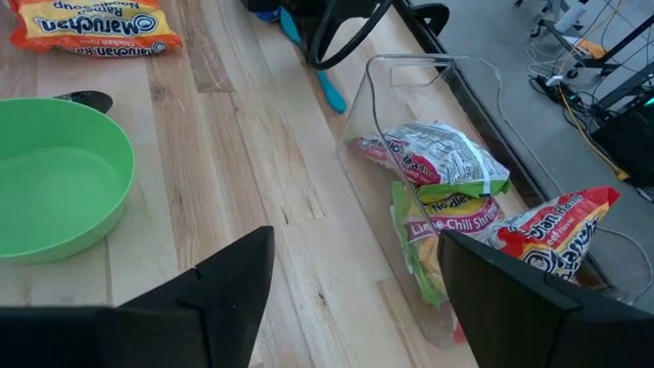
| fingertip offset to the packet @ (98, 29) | Left by 8.9 inches / up by 3.4 inches / forward by 9.7 inches |
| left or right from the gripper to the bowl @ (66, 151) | Left |
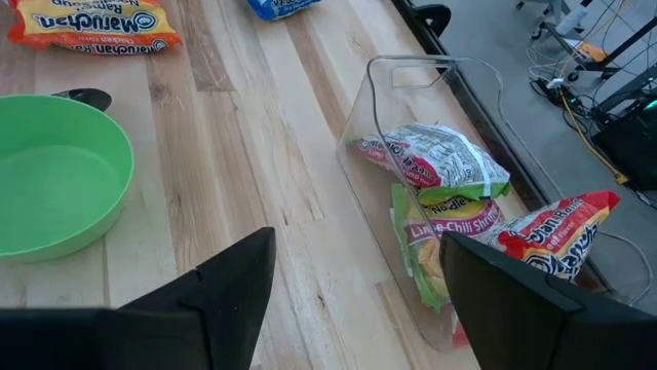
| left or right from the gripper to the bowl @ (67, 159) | Left |
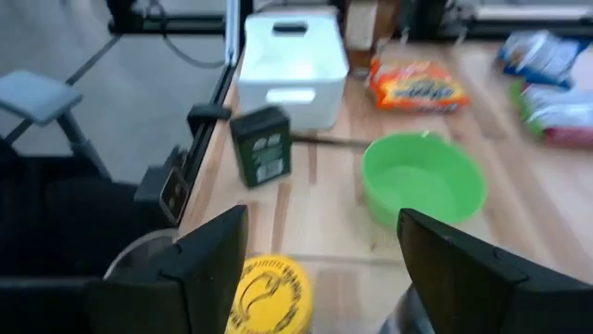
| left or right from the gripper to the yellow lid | Left |
